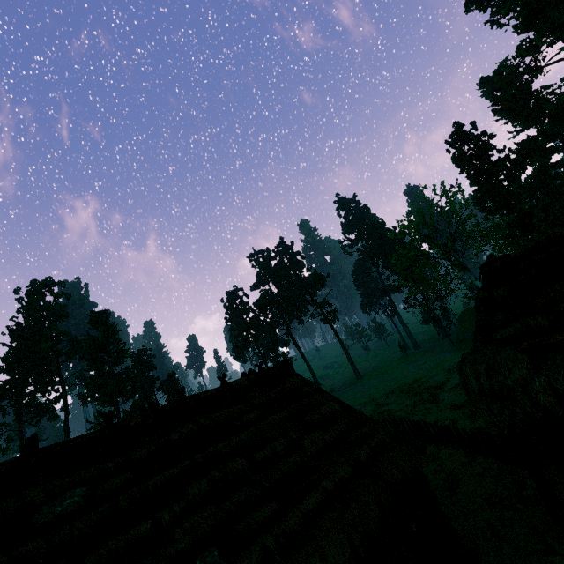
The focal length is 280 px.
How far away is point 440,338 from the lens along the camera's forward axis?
208 feet

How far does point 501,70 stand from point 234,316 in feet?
208

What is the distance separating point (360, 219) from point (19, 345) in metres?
70.9

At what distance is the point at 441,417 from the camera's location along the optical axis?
1795cm

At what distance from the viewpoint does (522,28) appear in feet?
133

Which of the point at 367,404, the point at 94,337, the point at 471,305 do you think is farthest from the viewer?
the point at 471,305

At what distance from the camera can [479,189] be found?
125ft

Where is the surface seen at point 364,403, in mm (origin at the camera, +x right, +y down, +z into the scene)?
(10300, 15146, 35250)

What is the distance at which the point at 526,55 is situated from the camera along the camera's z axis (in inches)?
1663

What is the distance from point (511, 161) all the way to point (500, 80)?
24539mm

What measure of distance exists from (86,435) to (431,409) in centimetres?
2186

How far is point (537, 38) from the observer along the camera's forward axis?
35.3 m

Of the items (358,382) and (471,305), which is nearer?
(358,382)

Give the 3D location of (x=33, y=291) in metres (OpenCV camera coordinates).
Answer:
(-49.84, 1.86, 56.66)

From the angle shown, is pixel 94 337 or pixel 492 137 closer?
pixel 492 137

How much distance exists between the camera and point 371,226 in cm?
6800

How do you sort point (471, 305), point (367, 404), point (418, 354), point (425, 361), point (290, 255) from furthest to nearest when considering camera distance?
1. point (471, 305)
2. point (290, 255)
3. point (418, 354)
4. point (425, 361)
5. point (367, 404)

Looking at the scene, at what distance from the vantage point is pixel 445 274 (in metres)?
50.7

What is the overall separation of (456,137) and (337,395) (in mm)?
47230

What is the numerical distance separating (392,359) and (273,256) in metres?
35.9

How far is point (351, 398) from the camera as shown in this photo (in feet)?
141

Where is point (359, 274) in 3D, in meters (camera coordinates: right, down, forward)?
(20.03, -1.95, 73.25)

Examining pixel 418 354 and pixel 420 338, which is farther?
pixel 420 338
